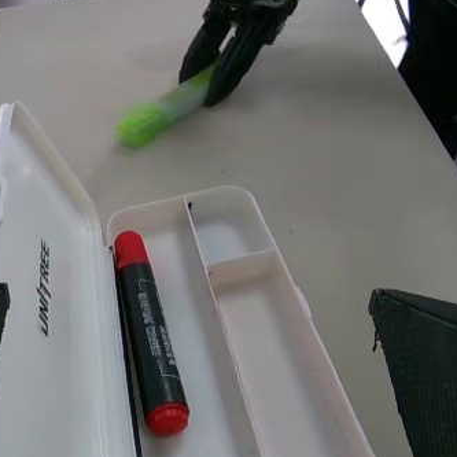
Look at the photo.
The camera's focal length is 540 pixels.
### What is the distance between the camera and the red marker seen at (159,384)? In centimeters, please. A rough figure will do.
20 centimeters.

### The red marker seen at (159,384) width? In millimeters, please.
16 millimeters.

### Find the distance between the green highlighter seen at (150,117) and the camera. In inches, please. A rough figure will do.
15 inches.

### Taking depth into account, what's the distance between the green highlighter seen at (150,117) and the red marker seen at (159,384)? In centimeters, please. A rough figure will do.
22 centimeters.

